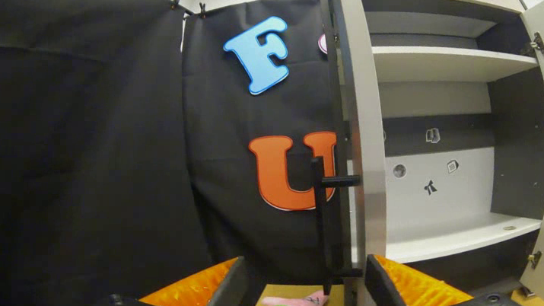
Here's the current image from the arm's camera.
**Question:** Farther one, pixel 450,292 or pixel 396,211? Reply in plain English.
**Answer:** Of pixel 450,292 and pixel 396,211, the more distant from the viewpoint is pixel 396,211.

**Question:** Give the depth of pixel 214,108 relative to the camera. No need to be exact. Reply in plain English.
**Answer:** In this image, the depth of pixel 214,108 is roughly 817mm.

**Question:** distance from camera to pixel 128,109? No need to be exact. Reply in plain English.
**Answer:** From the lens, pixel 128,109 is about 567mm away.

**Question:** I'd like the distance from the camera to pixel 235,267. No need to be exact. Reply in plain English.
**Answer:** Measured from the camera, pixel 235,267 is 127mm away.

